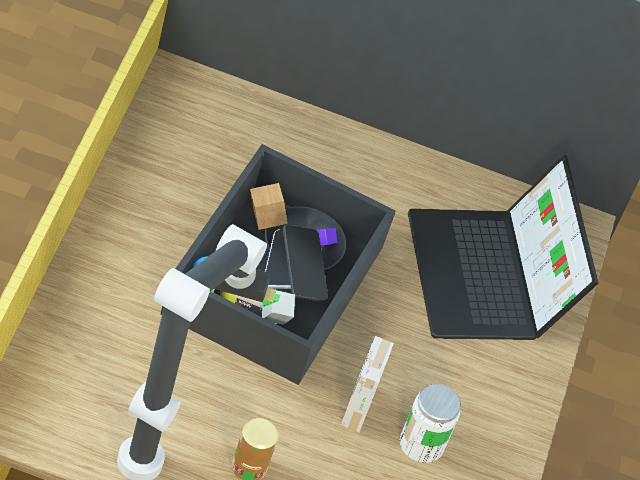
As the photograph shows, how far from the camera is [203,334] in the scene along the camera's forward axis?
440.6cm

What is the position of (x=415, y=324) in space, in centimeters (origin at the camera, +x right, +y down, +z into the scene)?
(18.8, 16.6, 453.4)

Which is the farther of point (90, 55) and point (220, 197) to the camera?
point (90, 55)

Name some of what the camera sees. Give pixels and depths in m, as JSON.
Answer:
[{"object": "can", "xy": [255, 449], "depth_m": 4.138}, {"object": "jar", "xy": [430, 423], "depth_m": 4.231}]

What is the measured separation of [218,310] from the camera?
433.6cm

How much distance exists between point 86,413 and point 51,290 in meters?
0.29

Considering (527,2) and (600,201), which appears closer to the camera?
(527,2)

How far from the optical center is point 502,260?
466.5 centimetres

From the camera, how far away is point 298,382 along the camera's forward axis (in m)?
4.38

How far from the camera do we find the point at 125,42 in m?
5.83

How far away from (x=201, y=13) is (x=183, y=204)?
0.42 metres

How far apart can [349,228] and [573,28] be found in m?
0.60

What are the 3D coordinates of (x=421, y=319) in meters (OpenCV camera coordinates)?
(0.200, 0.157, 4.544)

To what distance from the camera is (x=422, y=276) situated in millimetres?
4597

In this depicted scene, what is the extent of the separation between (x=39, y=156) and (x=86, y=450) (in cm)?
148.3

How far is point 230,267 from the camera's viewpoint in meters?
3.94

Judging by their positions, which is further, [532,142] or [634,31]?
[532,142]

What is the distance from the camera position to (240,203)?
180.85 inches
